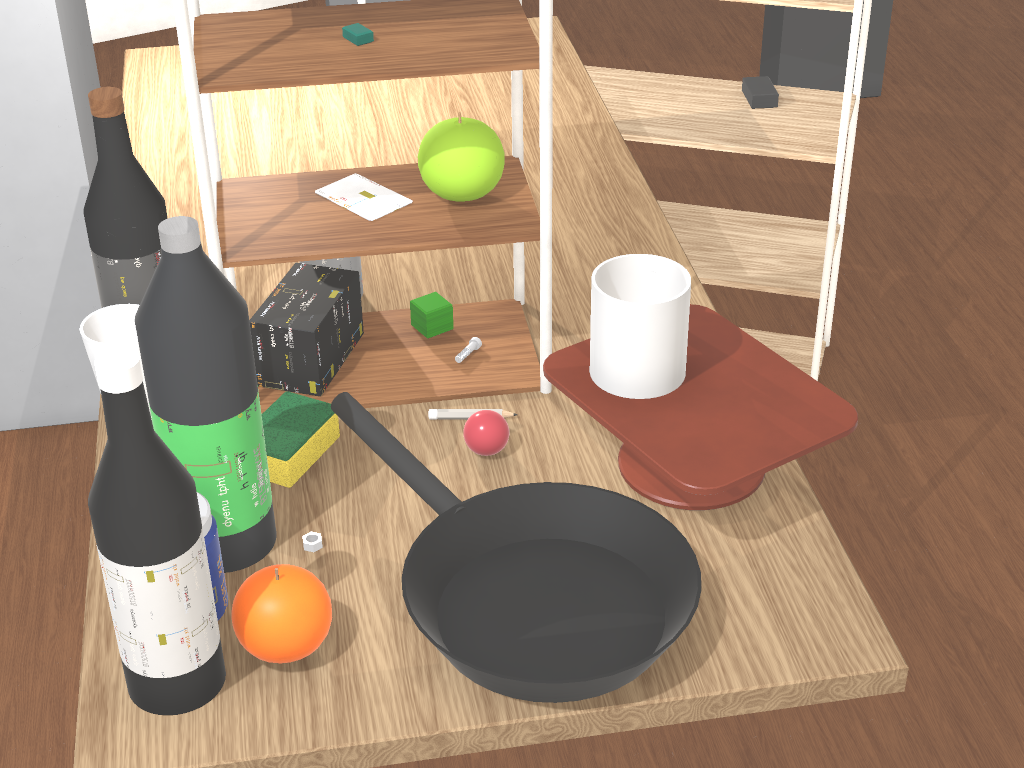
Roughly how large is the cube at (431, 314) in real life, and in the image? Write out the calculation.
Real size ≈ 4.6 cm
Edges: (411, 322), (452, 307)
Apparent size = √((452 − 411)² + (322 − 307)²) = 44 px
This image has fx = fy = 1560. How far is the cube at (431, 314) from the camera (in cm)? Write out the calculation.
Distance = focal length × real size / apparent size = 1560 × 4.6 / 44 = 163.1 cm
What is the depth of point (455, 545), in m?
1.317
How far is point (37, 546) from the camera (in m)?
2.572
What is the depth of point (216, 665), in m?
1.196
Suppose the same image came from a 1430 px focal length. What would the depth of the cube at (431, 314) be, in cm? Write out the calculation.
Distance = focal length × real size / apparent size = 1430 × 4.6 / 44 = 149.5 cm
